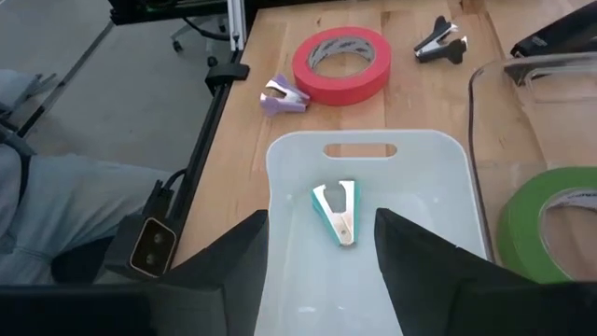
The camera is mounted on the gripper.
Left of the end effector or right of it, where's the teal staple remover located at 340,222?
Should be right.
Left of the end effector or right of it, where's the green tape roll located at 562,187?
Should be right.
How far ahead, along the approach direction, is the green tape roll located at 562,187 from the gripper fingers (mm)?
Around 114 millimeters to go.
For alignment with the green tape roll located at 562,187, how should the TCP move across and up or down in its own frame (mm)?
The alignment correction needed for the green tape roll located at 562,187 in the end effector's frame is 194 millimeters to the right and 37 millimeters down.
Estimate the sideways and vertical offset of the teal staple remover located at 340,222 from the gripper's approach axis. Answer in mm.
Move the gripper 27 millimeters to the right and 74 millimeters down.
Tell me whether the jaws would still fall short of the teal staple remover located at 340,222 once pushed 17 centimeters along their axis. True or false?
False.
